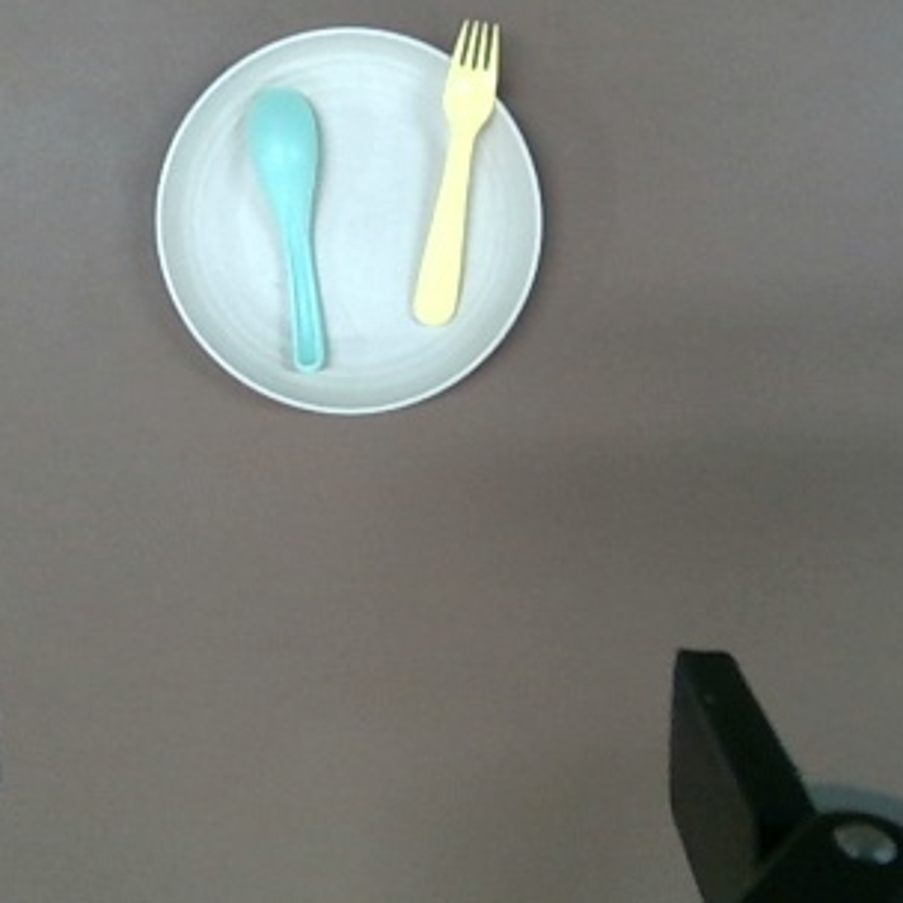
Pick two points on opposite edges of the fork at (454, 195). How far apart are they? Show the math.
Actual span ≈ 15.7 cm
Edge pixels: (435, 326), (480, 26)
Span in the image = sqrt((480 - 435)^2 + (326 - 26)^2) = 303 px
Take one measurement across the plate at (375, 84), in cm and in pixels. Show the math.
Actual span ≈ 20.0 cm
Edge pixels: (202, 99), (494, 347)
Span in the image = sqrt((494 - 202)^2 + (347 - 99)^2) = 383 px
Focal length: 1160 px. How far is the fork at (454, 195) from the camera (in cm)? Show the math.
Depth = focal length * actual span / span in the image = 1160 * 15.7 / 303 = 60.1 cm
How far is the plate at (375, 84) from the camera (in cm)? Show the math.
Depth = focal length * actual span / span in the image = 1160 * 20.0 / 383 = 60.6 cm
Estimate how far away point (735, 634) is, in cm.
63.0
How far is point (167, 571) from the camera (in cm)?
62.8
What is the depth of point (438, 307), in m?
0.609
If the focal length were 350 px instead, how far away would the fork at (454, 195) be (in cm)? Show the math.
Depth = focal length * actual span / span in the image = 350 * 15.7 / 303 = 18.1 cm
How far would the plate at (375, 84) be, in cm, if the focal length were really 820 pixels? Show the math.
Depth = focal length * actual span / span in the image = 820 * 20.0 / 383 = 42.8 cm
